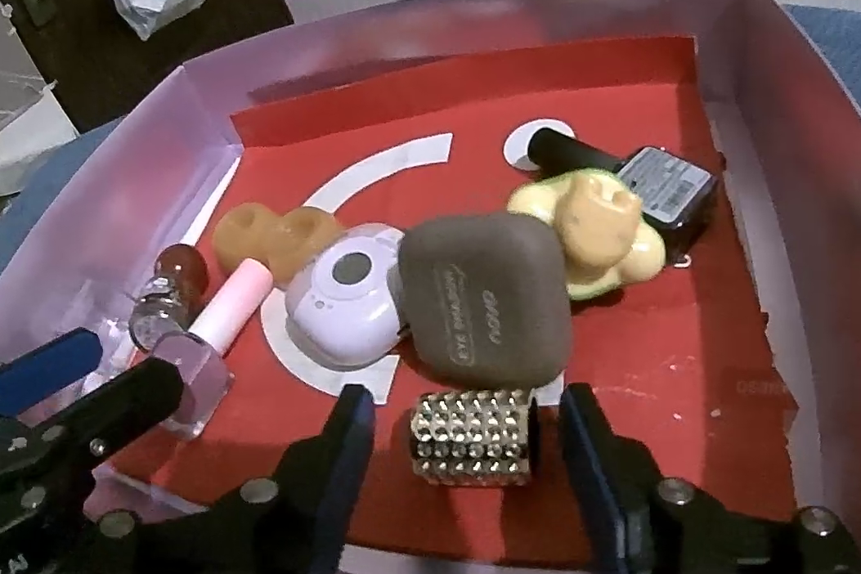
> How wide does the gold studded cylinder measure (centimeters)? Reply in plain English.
3 cm wide.
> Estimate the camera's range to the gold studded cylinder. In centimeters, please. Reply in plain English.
Roughly 12 cm.
